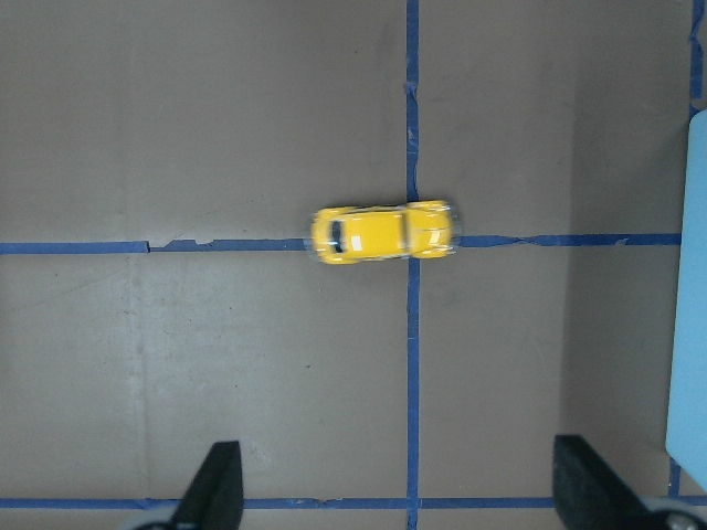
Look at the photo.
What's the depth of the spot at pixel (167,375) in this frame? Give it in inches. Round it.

18 inches

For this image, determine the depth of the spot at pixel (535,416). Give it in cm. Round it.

46 centimeters

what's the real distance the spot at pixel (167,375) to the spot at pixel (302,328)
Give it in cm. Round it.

13 centimeters

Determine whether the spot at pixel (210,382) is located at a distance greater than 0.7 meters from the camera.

no

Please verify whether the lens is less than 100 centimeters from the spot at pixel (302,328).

yes

